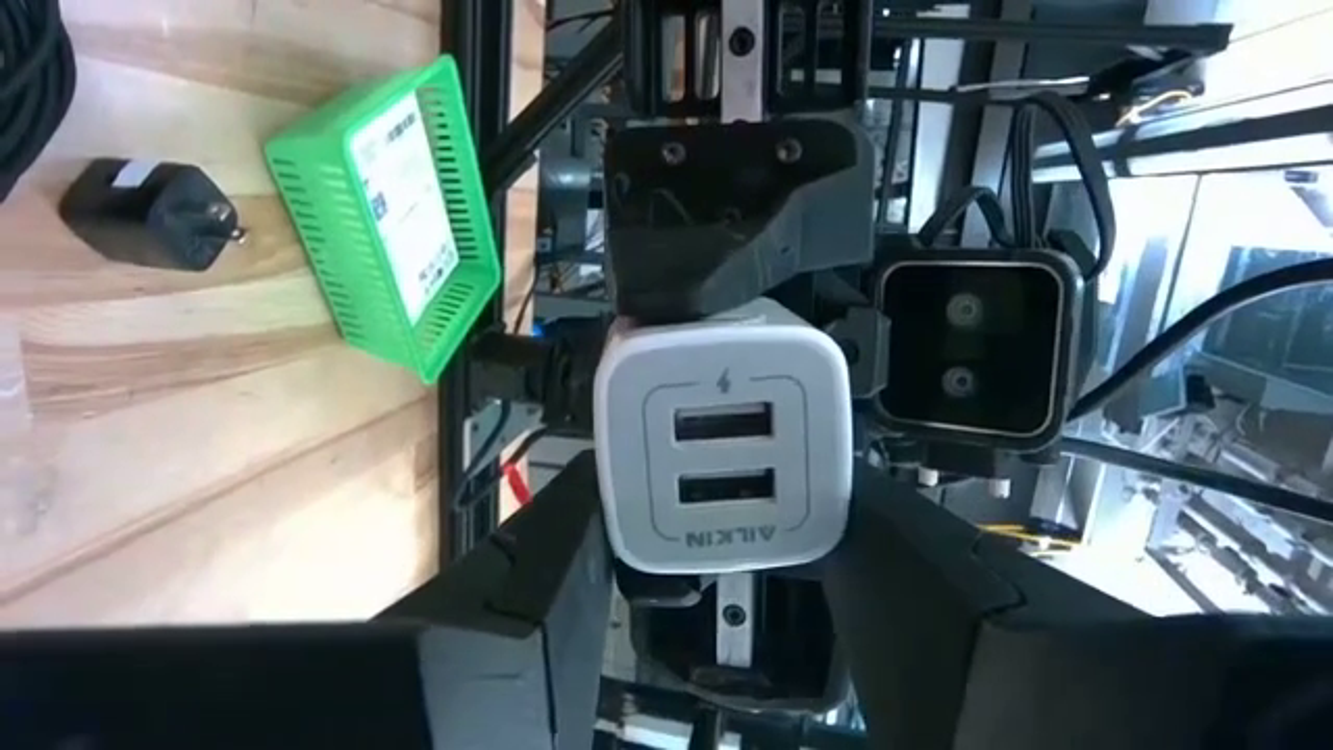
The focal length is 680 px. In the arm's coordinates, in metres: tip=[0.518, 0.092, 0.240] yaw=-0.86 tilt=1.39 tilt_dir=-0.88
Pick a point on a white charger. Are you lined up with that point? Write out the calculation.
White charger: at (723, 463)
Where the gripper would land if lowered straight down: left of the picture
Error right in the picture ≈ -0.020 m, after correcting for the viewing angle (in raw pixels, the point is right of the landing spot)
Error up in the picture ≈ 0.015 m
Picture right, in the arm's axes = (cos(yaw), sin(yaw)) = (cos(-0.86), sin(-0.86)) = (0.652, -0.758)
Picture up, in the arm's axes = (-sin(yaw), cos(yaw)) = (0.758, 0.652)
Move = error right × picture right + error up × picture up = -0.020 × (0.652, -0.758) + 0.015 × (0.758, 0.652) = (-0.002, 0.025) m
New position = tip + move = (0.518, 0.092) + (-0.002, 0.025) = (0.516, 0.117) m
Length of the move = √((-0.002)² + 0.025²) = 0.025 m
Lined up (within 0.02 m)? 0.025 ≥ 0.02, so no
